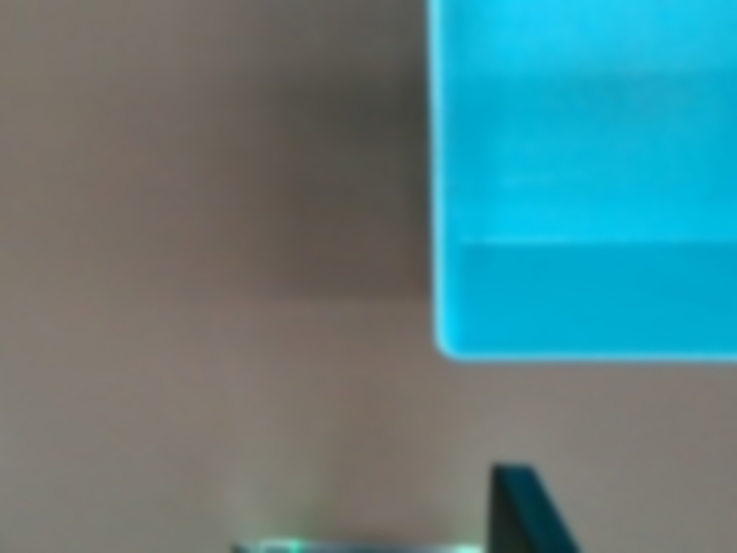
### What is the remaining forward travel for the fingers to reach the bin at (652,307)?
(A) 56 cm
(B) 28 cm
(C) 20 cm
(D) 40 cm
B

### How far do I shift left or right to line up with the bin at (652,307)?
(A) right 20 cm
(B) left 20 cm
A

